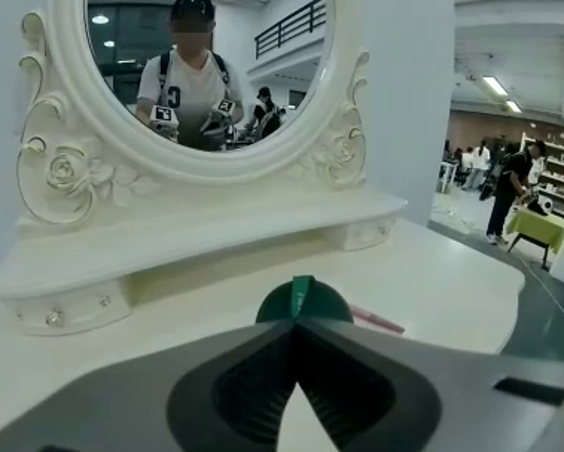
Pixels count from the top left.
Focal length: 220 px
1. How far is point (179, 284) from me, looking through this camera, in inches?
Point (179, 284) sits about 13.6 inches away.
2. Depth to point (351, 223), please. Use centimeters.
Estimated at 42.2 centimeters.
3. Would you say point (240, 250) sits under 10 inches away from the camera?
no
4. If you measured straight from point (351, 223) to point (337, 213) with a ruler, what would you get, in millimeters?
Close to 44 millimeters.
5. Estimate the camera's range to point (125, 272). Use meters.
Point (125, 272) sits about 0.235 meters away.
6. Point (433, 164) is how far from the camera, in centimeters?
It's roughly 78.2 centimeters from the lens.
